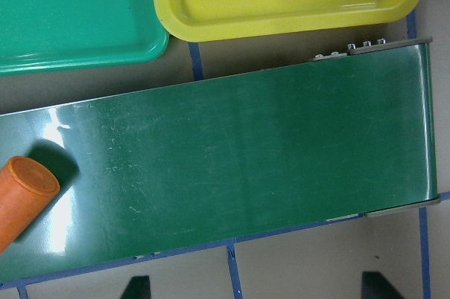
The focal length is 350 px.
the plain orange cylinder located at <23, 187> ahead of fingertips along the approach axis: 12.2cm.
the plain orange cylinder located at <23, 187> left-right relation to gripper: Left.
